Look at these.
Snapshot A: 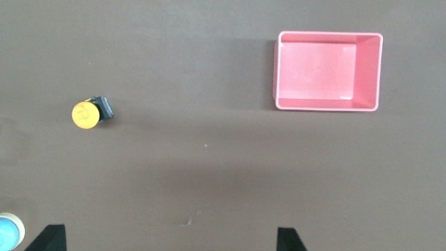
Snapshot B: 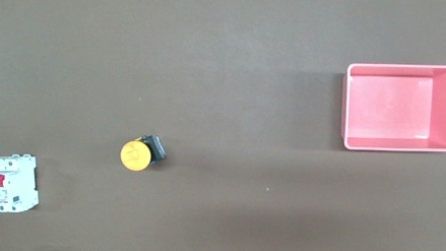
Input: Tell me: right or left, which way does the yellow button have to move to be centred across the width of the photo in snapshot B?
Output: right
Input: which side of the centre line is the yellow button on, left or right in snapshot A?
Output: left
